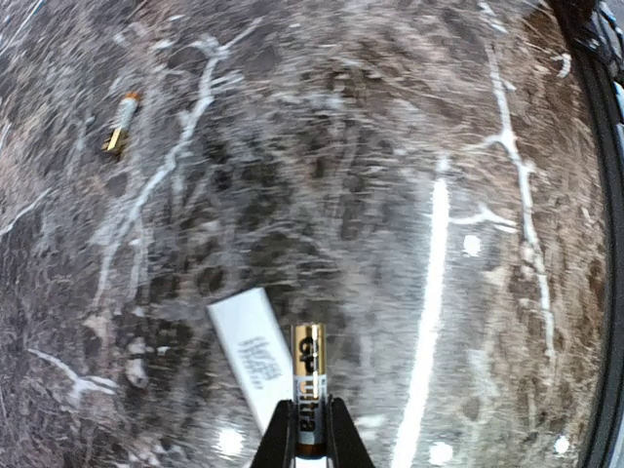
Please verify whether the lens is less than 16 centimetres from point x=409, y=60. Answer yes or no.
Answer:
No.
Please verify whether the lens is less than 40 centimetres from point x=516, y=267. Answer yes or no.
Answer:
Yes.
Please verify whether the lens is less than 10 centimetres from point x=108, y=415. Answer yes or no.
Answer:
No.
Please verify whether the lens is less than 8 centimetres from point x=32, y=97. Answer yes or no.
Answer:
No.
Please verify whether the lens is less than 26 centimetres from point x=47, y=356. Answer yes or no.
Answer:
Yes.
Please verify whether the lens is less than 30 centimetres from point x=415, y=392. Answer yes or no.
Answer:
Yes.
